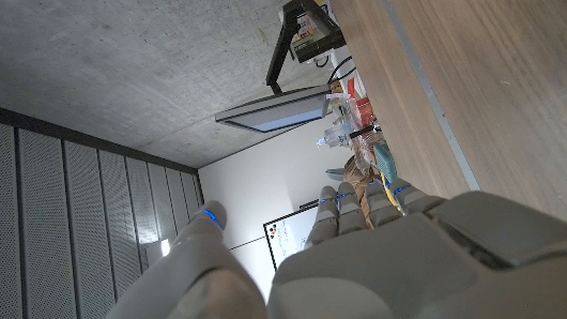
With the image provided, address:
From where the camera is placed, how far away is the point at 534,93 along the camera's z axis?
0.143 metres

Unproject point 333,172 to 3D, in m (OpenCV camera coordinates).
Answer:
(0.422, 0.105, 1.948)

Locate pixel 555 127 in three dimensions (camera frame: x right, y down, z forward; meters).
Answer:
(0.170, -0.018, 0.135)

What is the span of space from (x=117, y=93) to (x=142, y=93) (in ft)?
0.397

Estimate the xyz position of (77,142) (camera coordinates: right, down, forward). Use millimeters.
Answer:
(-1277, -90, 1612)

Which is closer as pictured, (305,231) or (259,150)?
(305,231)

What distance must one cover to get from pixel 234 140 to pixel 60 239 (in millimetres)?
1396

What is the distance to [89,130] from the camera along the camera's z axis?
5.423ft

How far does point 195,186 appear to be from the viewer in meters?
2.563

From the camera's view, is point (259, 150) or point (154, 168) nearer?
point (154, 168)

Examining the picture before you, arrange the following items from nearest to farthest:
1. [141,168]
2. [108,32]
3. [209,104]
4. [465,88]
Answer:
[465,88] < [108,32] < [209,104] < [141,168]

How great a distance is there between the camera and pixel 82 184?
1.543 m

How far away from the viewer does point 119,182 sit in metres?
1.779

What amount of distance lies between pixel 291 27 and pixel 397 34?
0.633 m

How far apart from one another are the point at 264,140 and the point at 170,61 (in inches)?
53.61

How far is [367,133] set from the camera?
74.8 cm

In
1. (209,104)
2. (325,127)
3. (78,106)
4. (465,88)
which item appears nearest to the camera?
(465,88)

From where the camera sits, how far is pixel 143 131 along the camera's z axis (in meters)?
1.829

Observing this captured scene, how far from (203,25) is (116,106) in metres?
0.758

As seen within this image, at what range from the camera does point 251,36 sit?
1334 mm

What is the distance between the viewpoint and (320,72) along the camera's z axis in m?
1.800

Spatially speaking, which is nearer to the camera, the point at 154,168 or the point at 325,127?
the point at 154,168

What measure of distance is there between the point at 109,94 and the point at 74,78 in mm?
168
